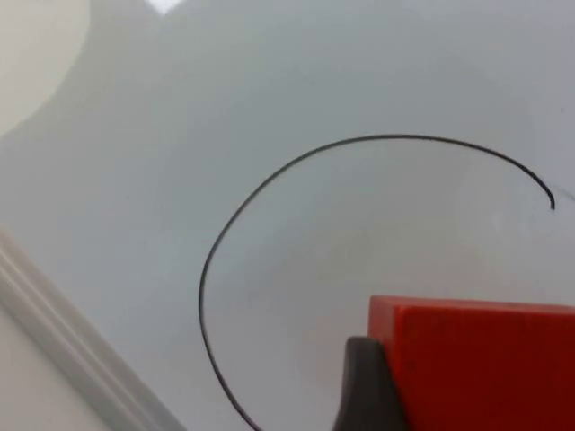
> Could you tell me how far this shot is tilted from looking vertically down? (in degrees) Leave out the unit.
13
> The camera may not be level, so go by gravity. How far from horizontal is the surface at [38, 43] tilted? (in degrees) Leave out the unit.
0
